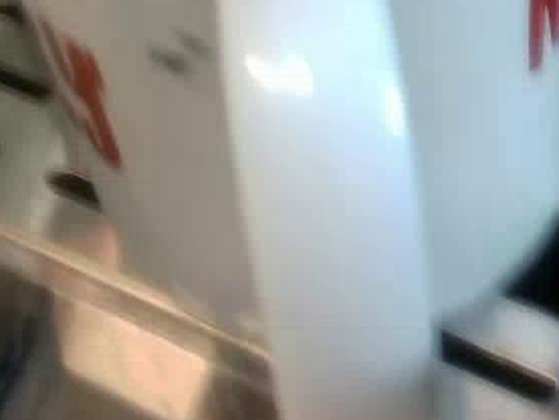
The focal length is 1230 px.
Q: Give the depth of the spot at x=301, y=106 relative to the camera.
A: 108 mm
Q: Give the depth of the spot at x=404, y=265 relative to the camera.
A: 112 mm
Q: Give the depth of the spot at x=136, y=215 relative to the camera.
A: 191 mm
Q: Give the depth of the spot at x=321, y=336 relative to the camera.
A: 113 mm
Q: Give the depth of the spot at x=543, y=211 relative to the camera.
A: 192 mm
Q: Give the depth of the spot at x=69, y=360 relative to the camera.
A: 200 mm
